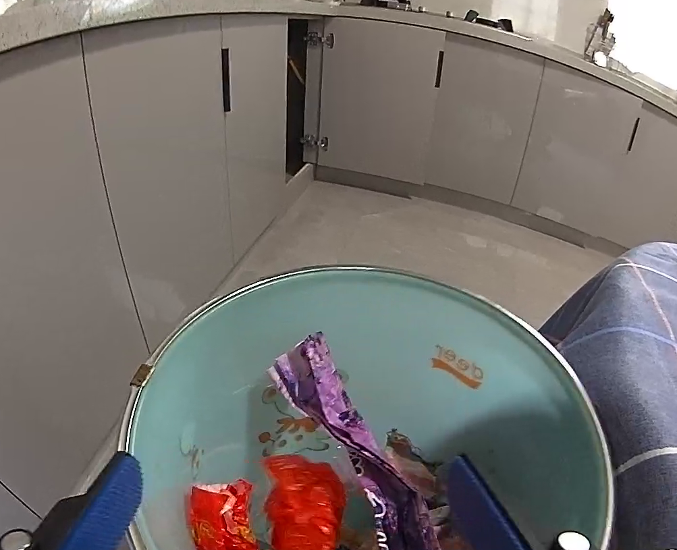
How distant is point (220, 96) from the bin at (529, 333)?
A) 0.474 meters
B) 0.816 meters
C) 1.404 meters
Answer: B
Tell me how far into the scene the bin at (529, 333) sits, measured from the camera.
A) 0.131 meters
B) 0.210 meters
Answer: B
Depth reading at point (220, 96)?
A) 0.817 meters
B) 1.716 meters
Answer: A
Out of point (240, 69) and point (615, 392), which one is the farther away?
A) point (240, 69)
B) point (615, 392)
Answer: A
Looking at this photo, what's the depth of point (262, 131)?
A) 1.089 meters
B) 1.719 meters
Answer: A
